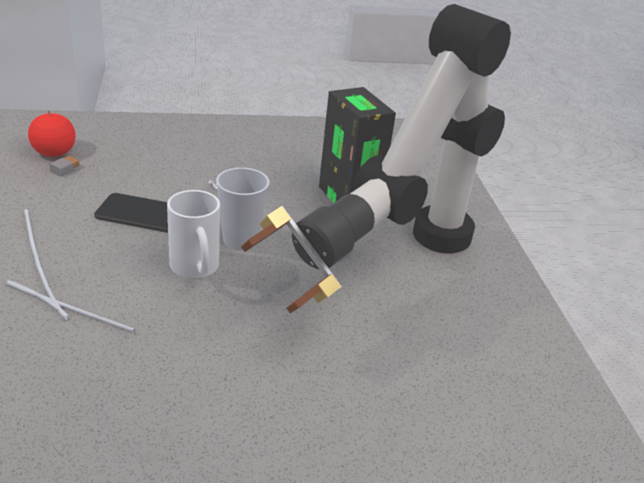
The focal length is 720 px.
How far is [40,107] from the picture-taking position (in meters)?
2.395

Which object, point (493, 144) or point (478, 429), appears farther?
point (493, 144)

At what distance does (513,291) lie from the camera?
102.9cm

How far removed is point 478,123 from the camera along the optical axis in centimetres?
96.7

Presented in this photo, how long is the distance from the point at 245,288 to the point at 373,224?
19.7 cm

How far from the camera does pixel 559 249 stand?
7.476ft

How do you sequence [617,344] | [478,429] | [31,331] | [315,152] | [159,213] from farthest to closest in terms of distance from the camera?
[617,344]
[315,152]
[159,213]
[31,331]
[478,429]

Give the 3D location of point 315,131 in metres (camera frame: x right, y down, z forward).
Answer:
(-0.013, -0.210, 1.383)

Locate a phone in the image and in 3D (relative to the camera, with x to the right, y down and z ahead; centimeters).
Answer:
[134, 212], at (-28.2, -4.4, 109.0)

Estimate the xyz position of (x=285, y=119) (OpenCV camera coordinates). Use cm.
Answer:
(-7.2, -23.8, 141.4)

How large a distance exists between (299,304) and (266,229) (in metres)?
0.096

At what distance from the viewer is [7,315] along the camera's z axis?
894mm

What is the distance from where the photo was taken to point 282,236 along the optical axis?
108.8 centimetres

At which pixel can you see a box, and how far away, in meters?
(352, 138), 1.077 meters

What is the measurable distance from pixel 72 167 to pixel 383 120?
513 millimetres

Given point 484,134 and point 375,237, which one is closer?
point 484,134

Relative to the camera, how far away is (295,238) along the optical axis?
0.898 metres

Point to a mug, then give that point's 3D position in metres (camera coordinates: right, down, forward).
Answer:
[193, 233], at (-0.168, -0.010, 0.945)

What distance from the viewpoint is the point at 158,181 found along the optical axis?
3.880 feet

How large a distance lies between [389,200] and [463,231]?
188 millimetres
